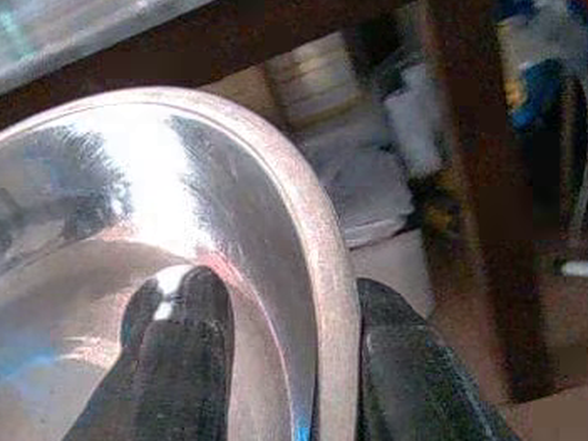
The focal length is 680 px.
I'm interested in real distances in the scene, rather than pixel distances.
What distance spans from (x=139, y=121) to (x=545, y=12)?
2.985ft

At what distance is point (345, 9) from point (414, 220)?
459 mm

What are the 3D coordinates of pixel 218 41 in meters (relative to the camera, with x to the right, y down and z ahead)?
(-0.069, -0.162, 0.618)

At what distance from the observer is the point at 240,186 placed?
12.6 cm

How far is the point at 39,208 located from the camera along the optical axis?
0.176 metres

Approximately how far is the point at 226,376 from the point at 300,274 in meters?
0.025

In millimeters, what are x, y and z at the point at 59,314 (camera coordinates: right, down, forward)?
(-62, 25, 172)

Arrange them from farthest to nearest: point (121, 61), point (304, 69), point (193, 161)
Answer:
point (304, 69)
point (121, 61)
point (193, 161)

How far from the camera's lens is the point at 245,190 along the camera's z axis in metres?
0.125

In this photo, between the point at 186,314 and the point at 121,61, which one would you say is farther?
the point at 121,61

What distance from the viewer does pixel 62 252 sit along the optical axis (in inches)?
6.91

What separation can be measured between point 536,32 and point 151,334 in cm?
96.8

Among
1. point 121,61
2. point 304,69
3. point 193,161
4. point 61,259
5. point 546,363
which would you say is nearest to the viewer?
point 193,161

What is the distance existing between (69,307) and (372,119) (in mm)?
1061

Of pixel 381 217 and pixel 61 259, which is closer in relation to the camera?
pixel 61 259

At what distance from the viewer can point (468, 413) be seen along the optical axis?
2.74 inches

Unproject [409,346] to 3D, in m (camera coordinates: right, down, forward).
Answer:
(0.013, 0.014, 0.077)

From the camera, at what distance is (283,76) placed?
1152 millimetres

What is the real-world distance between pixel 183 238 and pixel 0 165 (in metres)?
0.060

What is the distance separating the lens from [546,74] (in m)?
0.962

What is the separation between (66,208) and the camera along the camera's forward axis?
0.567 feet

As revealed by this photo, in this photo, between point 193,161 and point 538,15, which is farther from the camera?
point 538,15

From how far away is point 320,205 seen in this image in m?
0.102
